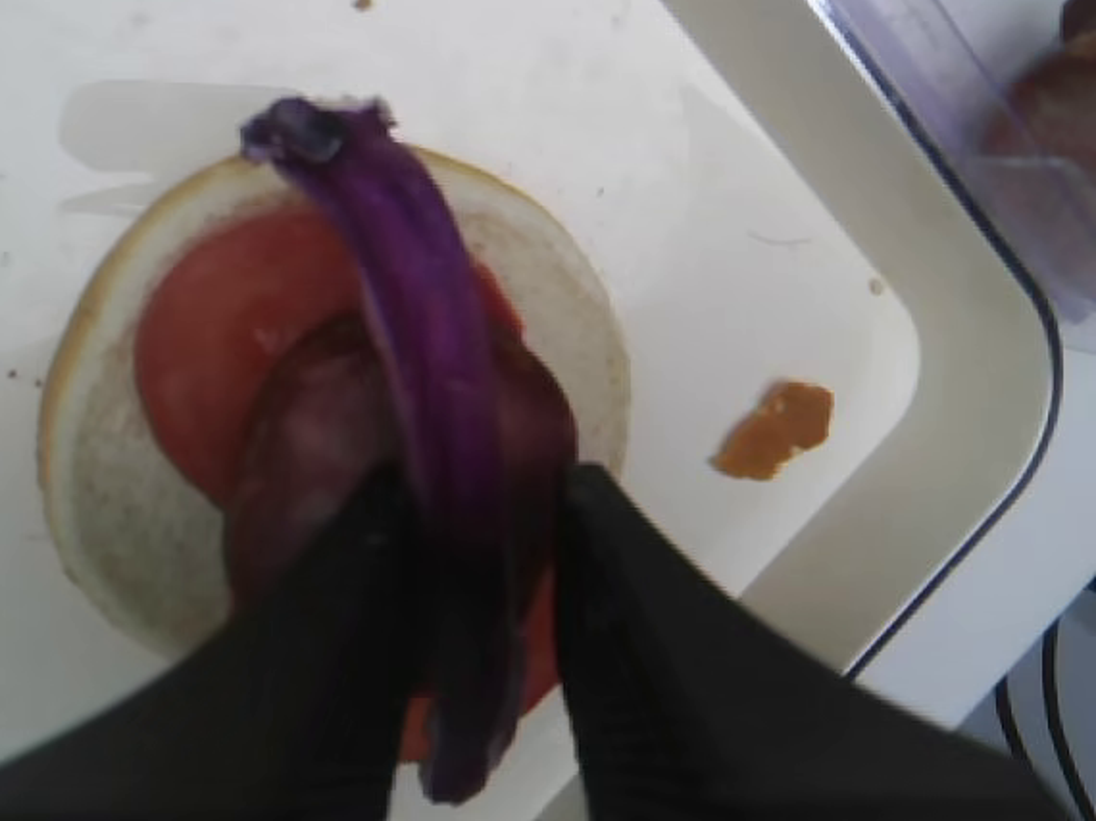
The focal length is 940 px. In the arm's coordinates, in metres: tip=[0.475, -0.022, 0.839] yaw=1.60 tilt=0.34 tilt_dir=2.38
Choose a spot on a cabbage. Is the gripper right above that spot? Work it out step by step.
Cabbage: pixel (425, 379)
Spot straight below the gripper: (490, 532)
Gap right in the image ≈ -0.011 m
Gap up in the image ≈ 0.023 m
Image right, in the arm's axes = (cos(yaw), sin(yaw)) = (cos(1.60), sin(1.60)) = (-0.029, 1.000)
Image up, in the arm's axes = (-sin(yaw), cos(yaw)) = (-1.000, -0.029)
Move = gap right · image right + gap up · image up = -0.011 · (-0.029, 1.000) + 0.023 · (-1.000, -0.029) = (-0.023, -0.012) m
New position = tip + move = (0.475, -0.022) + (-0.023, -0.012) = (0.452, -0.034) m
Distance to move = √((-0.023)² + (-0.012)²) = 0.026 m
Lined up (within 0.02 m)? 0.026 ≥ 0.02, so no
